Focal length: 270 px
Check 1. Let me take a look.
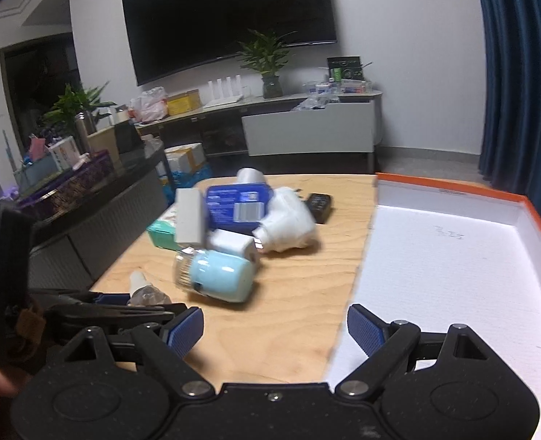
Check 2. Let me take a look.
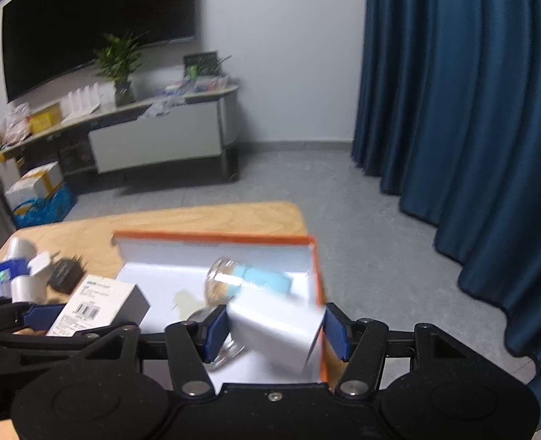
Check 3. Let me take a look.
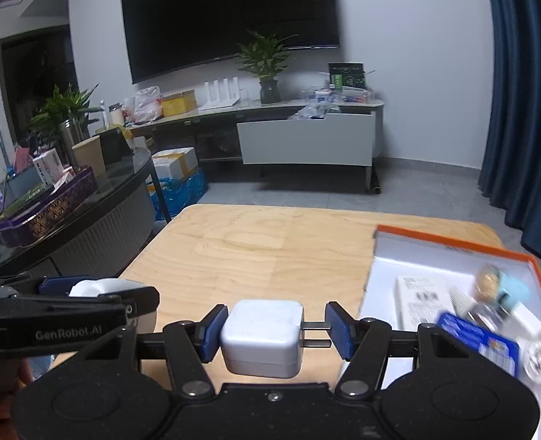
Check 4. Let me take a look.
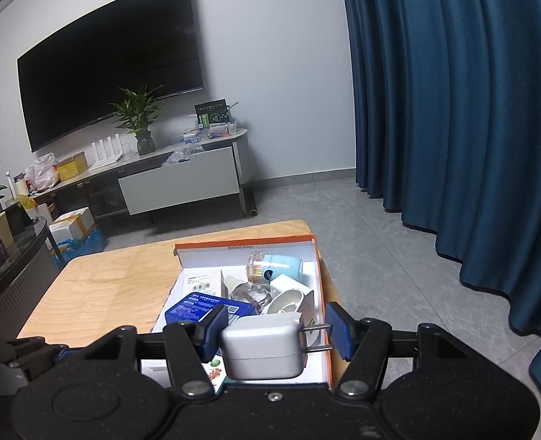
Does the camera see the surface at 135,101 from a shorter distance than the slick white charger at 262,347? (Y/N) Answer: N
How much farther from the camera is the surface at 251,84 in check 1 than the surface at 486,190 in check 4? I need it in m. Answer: 0.88 m
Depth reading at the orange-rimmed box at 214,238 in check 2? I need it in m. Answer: 0.26 m
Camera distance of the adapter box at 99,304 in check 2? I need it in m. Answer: 0.13 m
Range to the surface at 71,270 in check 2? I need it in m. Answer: 0.26 m
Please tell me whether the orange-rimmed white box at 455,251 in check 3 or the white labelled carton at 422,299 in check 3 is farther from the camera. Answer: The orange-rimmed white box
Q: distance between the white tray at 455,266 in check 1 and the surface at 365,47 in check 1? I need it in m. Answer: 1.53 m
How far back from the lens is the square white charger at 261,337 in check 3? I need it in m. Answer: 0.10 m
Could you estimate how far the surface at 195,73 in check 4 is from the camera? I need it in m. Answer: 1.38 m
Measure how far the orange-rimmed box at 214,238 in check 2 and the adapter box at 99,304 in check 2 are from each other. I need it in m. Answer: 0.14 m
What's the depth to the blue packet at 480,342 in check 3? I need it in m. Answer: 0.14 m
